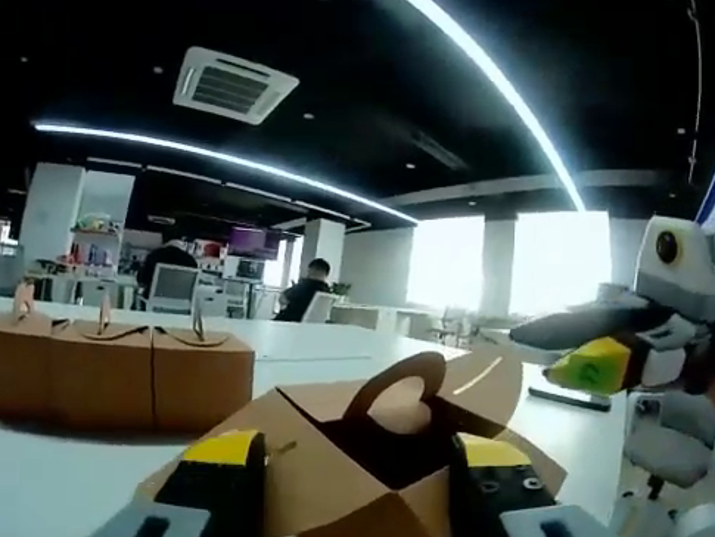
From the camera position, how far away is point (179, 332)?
0.267m

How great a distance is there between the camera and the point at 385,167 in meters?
4.288

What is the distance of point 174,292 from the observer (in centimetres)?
239.5

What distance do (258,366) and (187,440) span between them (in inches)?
11.42

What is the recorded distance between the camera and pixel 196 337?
0.266 meters

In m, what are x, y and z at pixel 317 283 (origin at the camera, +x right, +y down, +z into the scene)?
(-0.360, 0.140, 2.810)

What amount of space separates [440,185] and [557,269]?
223.7 cm

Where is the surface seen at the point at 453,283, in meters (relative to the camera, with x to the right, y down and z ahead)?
(1.549, 0.235, 4.869)

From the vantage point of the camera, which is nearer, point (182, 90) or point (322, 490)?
point (322, 490)

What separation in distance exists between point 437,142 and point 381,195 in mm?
1952

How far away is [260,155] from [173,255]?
7.096 ft

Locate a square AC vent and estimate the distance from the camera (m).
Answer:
(235, 83), 2.044 m

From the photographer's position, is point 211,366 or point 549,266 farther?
point 549,266

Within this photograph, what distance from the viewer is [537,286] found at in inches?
160.07

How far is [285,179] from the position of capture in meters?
4.769

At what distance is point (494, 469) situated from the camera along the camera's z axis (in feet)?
0.251

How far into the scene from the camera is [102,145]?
3.153m

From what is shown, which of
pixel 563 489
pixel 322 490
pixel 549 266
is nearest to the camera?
pixel 322 490
